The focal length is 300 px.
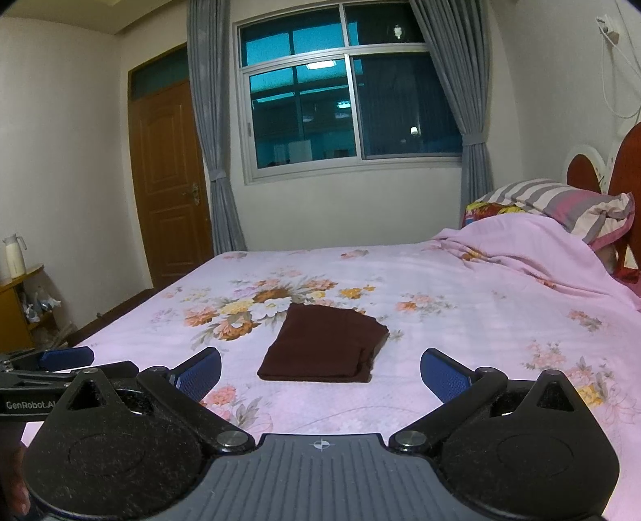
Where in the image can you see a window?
(346, 90)

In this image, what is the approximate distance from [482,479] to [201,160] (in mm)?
2537

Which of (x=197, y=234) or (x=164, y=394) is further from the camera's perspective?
(x=197, y=234)

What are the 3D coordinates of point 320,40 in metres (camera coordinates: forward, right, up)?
(1.917, -0.001, 1.730)

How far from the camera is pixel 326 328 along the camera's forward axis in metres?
0.712

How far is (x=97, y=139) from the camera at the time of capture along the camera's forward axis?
1.938 meters

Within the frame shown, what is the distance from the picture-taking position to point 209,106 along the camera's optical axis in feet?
6.377

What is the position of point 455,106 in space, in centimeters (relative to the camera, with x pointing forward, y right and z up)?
(176.3, 93.6, 108.8)

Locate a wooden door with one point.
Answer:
(167,180)

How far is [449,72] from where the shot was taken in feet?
5.559

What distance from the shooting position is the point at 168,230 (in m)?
2.433

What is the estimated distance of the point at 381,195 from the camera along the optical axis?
6.988 ft

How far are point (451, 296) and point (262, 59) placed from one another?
227.1 centimetres

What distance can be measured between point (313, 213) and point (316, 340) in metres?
1.655

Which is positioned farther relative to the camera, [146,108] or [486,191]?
[146,108]

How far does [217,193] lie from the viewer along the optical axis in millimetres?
2140

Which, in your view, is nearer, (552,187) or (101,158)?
(552,187)

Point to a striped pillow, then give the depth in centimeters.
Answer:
[566,200], 81.4 centimeters

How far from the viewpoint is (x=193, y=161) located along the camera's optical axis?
7.310 feet

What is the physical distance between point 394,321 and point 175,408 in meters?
0.706
